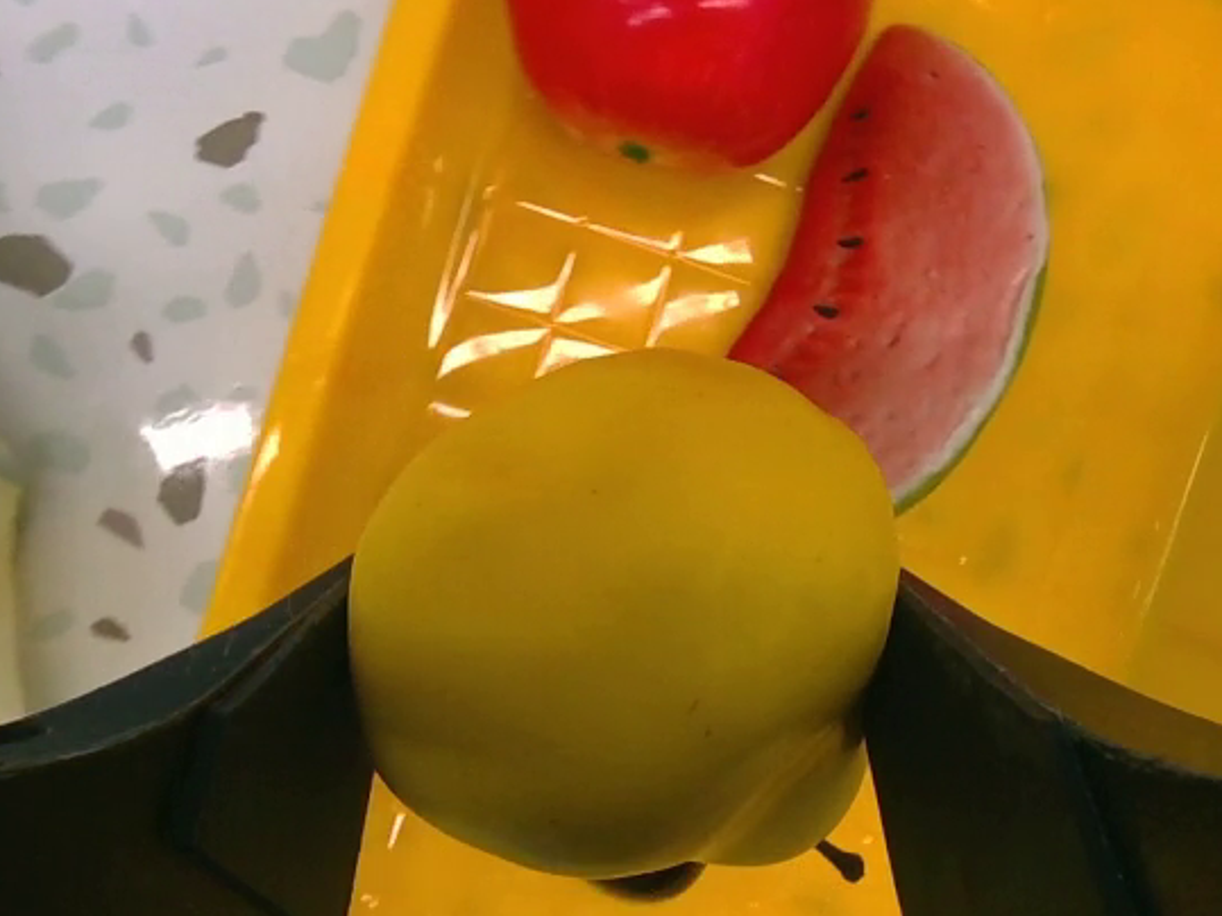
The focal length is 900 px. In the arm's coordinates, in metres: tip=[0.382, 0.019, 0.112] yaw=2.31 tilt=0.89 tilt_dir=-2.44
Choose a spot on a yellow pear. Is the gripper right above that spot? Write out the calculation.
Yellow pear: pixel (626, 613)
Going straight down, the gripper lands at: (624, 574)
Offset right in the image ≈ -0.001 m
Offset up in the image ≈ 0.001 m
Image right, in the arm's axes = (cos(yaw), sin(yaw)) = (cos(2.31), sin(2.31)) = (-0.674, 0.739)
Image up, in the arm's axes = (-sin(yaw), cos(yaw)) = (-0.739, -0.674)
Move = offset right · image right + offset up · image up = -0.001 · (-0.674, 0.739) + 0.001 · (-0.739, -0.674) = (0.000, -0.001) m
Goal = tip + move = (0.382, 0.019) + (0.000, -0.001) = (0.382, 0.018) m
Length of the move = √(0.000² + (-0.001)²) = 0.001 m
Lined up (within 0.02 m)? 0.001 < 0.02, so yes
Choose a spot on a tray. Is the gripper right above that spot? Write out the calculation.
Tray: pixel (1159, 477)
Going straight down, the gripper lands at: (624, 574)
Offset right in the image ≈ 0.155 m
Offset up in the image ≈ 0.016 m
Image right, in the arm's axes = (cos(yaw), sin(yaw)) = (cos(2.31), sin(2.31)) = (-0.674, 0.739)
Image up, in the arm's axes = (-sin(yaw), cos(yaw)) = (-0.739, -0.674)
Move = offset right · image right + offset up · image up = 0.155 · (-0.674, 0.739) + 0.016 · (-0.739, -0.674) = (-0.116, 0.104) m
Goal = tip + move = (0.382, 0.019) + (-0.116, 0.104) = (0.266, 0.123) m
Length of the move = √((-0.116)² + 0.104²) = 0.156 m
Lined up (within 0.02 m)? 0.156 ≥ 0.02, so no
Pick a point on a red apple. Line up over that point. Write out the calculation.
Red apple: pixel (683, 12)
Going straight down, the gripper lands at: (624, 574)
Offset right in the image ≈ 0.012 m
Offset up in the image ≈ 0.105 m
Image right, in the arm's axes = (cos(yaw), sin(yaw)) = (cos(2.31), sin(2.31)) = (-0.674, 0.739)
Image up, in the arm's axes = (-sin(yaw), cos(yaw)) = (-0.739, -0.674)
Move = offset right · image right + offset up · image up = 0.012 · (-0.674, 0.739) + 0.105 · (-0.739, -0.674) = (-0.086, -0.062) m
Goal = tip + move = (0.382, 0.019) + (-0.086, -0.062) = (0.296, -0.043) m
Length of the move = √((-0.086)² + (-0.062)²) = 0.106 m
Lined up already (within 0.02 m)? 0.106 ≥ 0.02, so no
